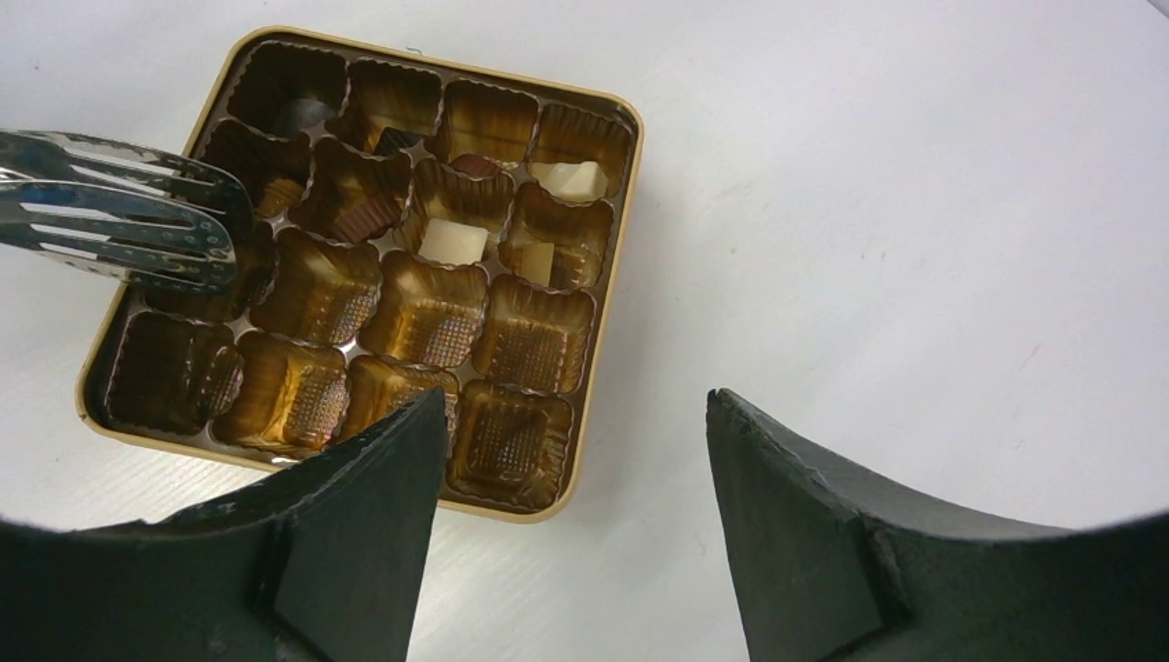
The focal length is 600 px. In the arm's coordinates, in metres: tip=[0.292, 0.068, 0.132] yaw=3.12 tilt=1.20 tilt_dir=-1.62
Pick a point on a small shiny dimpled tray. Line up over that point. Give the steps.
Small shiny dimpled tray: pixel (436, 173)
Spot straight below the gripper: (558, 443)
Offset right in the image ≈ -0.053 m
Offset up in the image ≈ 0.111 m
Image right, in the arm's axes = (cos(yaw), sin(yaw)) = (cos(3.12), sin(3.12)) = (-1.000, 0.022)
Image up, in the arm's axes = (-sin(yaw), cos(yaw)) = (-0.022, -1.000)
Move = offset right × image right + offset up × image up = -0.053 × (-1.000, 0.022) + 0.111 × (-0.022, -1.000) = (0.051, -0.112) m
Goal = tip + move = (0.292, 0.068) + (0.051, -0.112) = (0.343, -0.044) m
Distance to move = √(0.051² + (-0.112)²) = 0.123 m
Lined up before the move (within 0.02 m)? 0.123 ≥ 0.02, so no
